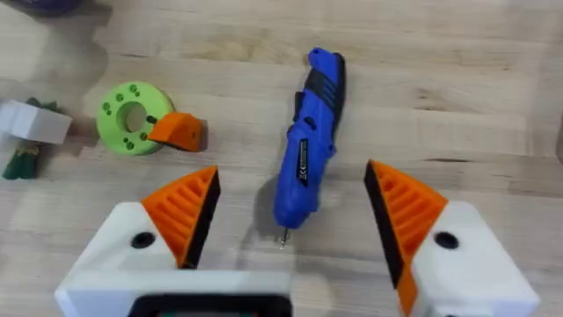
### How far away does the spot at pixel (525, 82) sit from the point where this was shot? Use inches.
15.1 in

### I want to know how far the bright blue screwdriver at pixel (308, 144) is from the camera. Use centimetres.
34.4 cm

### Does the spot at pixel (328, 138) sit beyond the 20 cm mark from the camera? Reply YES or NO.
YES

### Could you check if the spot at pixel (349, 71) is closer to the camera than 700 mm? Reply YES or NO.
YES

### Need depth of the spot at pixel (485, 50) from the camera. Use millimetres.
391 mm

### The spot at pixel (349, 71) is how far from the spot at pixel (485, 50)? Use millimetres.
166 mm

